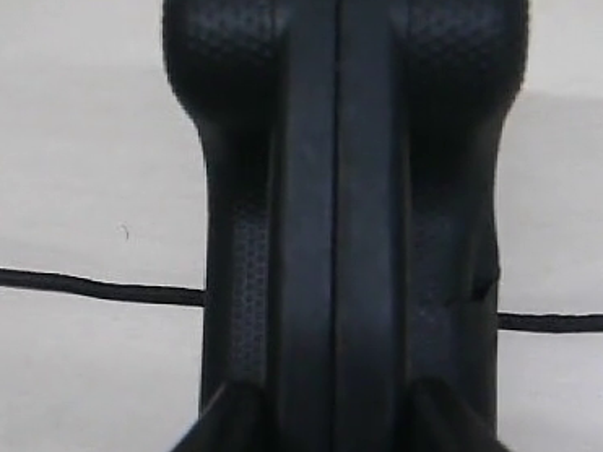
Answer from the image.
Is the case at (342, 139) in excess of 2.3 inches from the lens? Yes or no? yes
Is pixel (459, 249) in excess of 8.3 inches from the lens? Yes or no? no
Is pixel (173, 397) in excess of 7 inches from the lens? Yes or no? yes
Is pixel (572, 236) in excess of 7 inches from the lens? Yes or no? yes
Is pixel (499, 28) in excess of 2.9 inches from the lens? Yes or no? yes
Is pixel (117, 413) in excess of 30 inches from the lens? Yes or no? no
